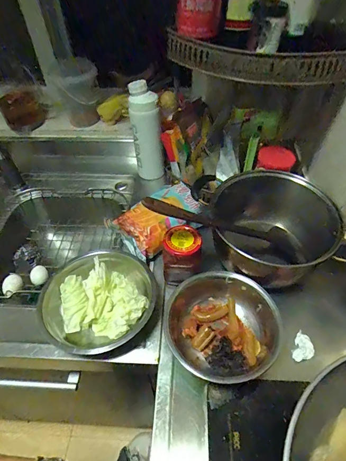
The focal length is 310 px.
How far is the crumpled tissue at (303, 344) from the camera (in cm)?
52.2
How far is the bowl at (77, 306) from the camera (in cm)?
55.9
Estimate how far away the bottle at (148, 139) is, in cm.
76.7
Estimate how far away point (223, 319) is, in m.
0.49
